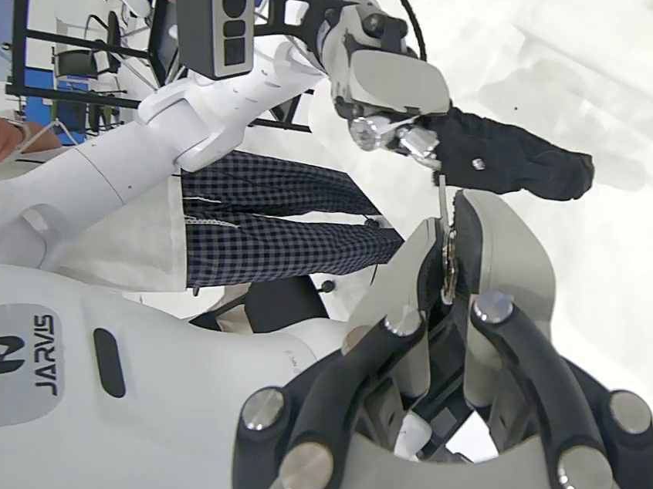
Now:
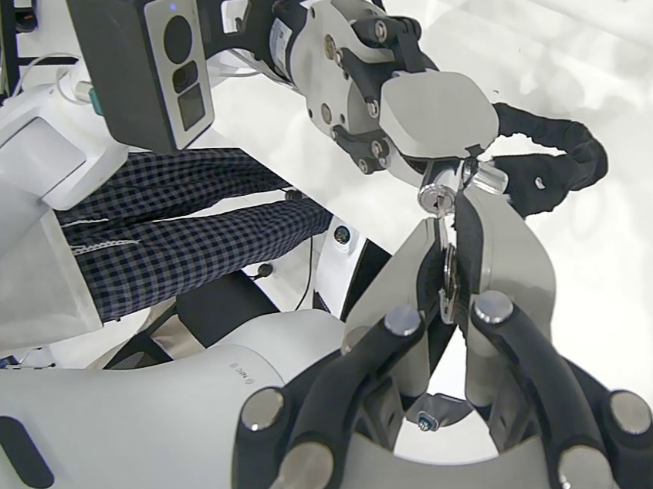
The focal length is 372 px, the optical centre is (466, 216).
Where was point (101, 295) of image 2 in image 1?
[194, 262]
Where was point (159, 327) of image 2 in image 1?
[226, 311]
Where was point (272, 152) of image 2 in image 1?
[367, 178]
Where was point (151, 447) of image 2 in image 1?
[203, 398]
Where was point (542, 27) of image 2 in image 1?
[633, 112]
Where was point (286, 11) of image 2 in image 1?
moved
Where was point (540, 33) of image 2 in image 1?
[631, 117]
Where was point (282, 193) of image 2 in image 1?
[364, 218]
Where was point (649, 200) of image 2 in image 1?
out of view
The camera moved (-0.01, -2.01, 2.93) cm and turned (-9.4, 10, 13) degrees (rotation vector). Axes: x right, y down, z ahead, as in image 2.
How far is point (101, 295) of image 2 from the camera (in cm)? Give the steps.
In image 1: (194, 262)
Lens distortion: too large to triangulate
Depth ≈ 64.8 cm
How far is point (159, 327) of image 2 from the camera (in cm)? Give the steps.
In image 1: (226, 311)
Lens distortion: too large to triangulate
Depth ≈ 122.1 cm
